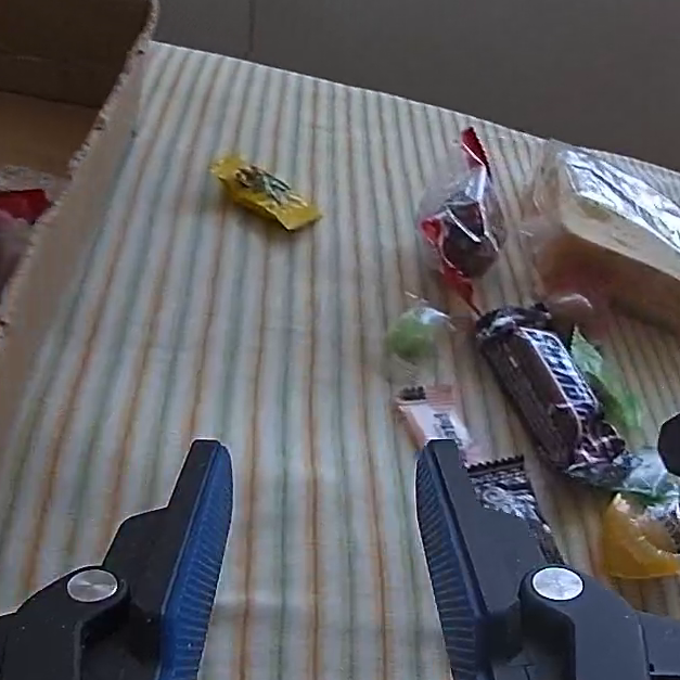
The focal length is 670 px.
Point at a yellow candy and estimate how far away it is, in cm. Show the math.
Pixel: (243, 180)
Edges: (213, 163), (311, 222)
Apparent size = √((311 - 213)² + (222 - 163)²) = 114 px
Real size ≈ 4.8 cm
Distance = focal length · real size / apparent size = 670 · 4.8 / 114 = 28.2 cm
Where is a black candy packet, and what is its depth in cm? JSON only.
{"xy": [502, 484], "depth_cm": 20.4}
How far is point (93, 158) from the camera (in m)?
0.191
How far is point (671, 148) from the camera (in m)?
0.834
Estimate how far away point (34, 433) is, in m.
0.176
